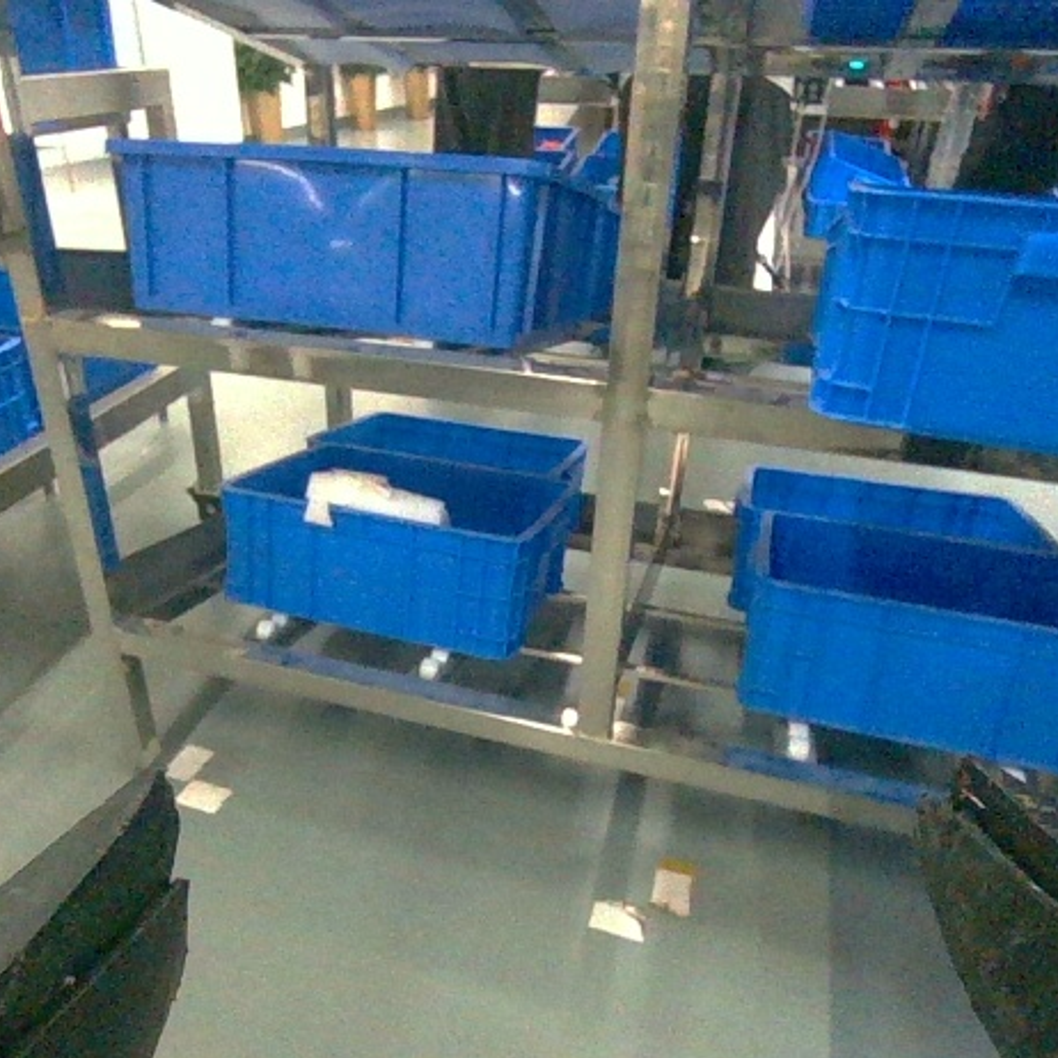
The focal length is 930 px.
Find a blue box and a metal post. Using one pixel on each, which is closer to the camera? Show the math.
Blue box: at (981, 319), depth ≈ 63.6 cm
Metal post: at (646, 241), depth ≈ 78.4 cm
Compare the depths: 63.6 < 78.4
Closer to the camera: blue box
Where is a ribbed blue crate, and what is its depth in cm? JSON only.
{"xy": [972, 516], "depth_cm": 151.3}
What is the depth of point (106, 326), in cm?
98.7
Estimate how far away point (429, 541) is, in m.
1.146
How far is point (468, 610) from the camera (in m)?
1.165
